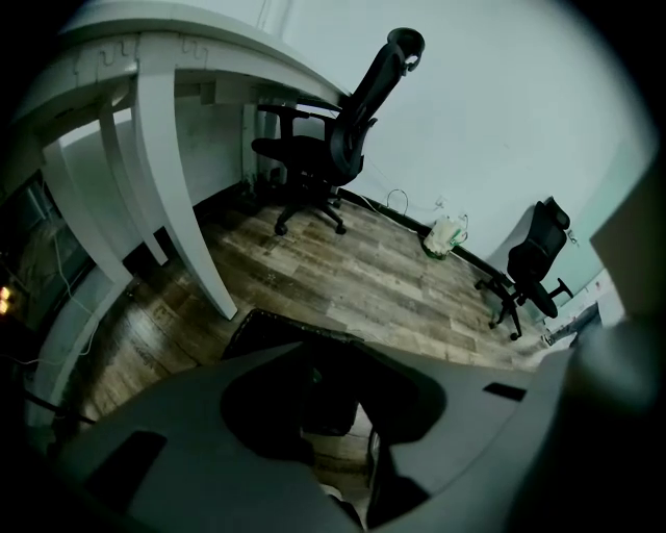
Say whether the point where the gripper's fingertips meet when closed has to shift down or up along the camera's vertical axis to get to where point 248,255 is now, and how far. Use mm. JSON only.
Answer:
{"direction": "up", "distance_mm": 104}

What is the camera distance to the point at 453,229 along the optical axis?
989mm

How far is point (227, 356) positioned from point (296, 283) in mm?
492

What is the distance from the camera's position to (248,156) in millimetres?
889

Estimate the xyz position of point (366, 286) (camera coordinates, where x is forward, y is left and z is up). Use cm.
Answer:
(81.7, -18.5, -11.3)

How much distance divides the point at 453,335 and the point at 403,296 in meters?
0.394

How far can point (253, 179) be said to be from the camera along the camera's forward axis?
101.4 centimetres

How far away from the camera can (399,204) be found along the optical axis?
1.292 metres

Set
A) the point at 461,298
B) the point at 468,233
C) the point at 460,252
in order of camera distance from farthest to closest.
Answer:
1. the point at 460,252
2. the point at 468,233
3. the point at 461,298

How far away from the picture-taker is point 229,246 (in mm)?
752

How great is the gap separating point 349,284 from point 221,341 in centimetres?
61.4

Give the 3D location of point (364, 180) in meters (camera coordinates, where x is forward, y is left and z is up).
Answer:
(1.253, -0.284, 0.738)

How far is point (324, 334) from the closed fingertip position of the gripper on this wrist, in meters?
0.225

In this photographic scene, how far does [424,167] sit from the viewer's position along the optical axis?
101.5 cm

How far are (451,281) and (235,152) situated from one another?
1.833 meters

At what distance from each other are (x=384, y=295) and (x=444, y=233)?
2.478ft

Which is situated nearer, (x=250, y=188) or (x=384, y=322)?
(x=384, y=322)

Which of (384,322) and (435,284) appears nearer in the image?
(384,322)

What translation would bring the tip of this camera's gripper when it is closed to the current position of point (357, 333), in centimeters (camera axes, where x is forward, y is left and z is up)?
(52.5, -10.1, -23.8)

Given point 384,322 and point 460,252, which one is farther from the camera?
point 460,252

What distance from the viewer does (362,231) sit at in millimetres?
1141

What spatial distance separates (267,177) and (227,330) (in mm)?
1215

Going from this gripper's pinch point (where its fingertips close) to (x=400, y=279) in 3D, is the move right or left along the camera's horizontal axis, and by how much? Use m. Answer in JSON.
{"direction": "right", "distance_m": 0.410}

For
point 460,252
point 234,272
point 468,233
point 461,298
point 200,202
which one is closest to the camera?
point 234,272

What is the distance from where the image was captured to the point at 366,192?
1.320 metres

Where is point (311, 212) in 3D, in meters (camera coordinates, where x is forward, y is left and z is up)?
(1.135, 0.151, 0.394)

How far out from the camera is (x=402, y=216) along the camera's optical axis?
1.347m
